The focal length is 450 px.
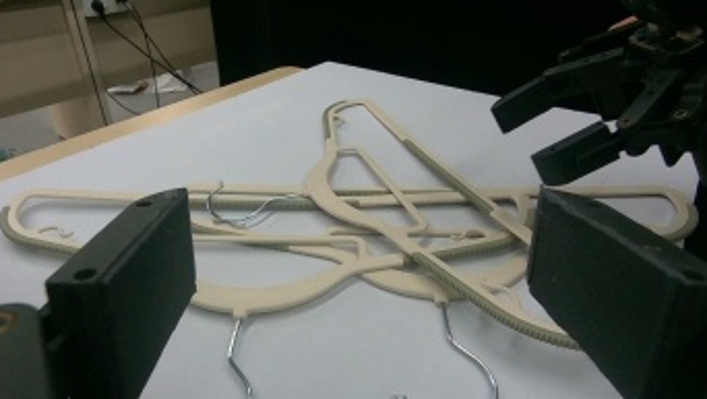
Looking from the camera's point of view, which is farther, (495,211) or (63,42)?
(63,42)

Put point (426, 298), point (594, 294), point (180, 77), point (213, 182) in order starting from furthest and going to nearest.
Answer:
point (180, 77) → point (213, 182) → point (426, 298) → point (594, 294)

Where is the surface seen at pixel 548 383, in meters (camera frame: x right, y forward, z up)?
(0.100, 0.240, -0.094)

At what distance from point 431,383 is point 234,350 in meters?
0.11

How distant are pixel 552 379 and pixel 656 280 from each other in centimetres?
19.7

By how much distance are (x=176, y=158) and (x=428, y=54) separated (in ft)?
2.62

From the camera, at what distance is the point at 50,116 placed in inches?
79.01

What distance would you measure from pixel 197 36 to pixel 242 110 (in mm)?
1371

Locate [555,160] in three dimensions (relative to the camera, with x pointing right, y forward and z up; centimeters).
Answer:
(10.8, 24.8, 2.1)

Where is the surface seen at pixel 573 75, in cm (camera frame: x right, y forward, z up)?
(14.5, 30.2, 8.2)

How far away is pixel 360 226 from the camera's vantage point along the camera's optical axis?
0.35 m

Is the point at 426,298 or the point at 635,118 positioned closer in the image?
the point at 635,118

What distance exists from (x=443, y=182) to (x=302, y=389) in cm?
23.4

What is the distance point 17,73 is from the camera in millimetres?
1331

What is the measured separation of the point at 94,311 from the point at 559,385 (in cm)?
24.0

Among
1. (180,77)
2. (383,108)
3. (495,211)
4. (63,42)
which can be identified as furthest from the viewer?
(180,77)

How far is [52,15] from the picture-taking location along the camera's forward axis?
1.33m

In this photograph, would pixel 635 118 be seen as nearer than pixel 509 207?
Yes

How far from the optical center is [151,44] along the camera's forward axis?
158.1cm

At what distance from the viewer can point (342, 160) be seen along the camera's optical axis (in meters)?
0.44

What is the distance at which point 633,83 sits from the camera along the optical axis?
0.29 m

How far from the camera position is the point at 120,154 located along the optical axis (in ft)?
1.45

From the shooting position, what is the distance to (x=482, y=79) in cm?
101.7
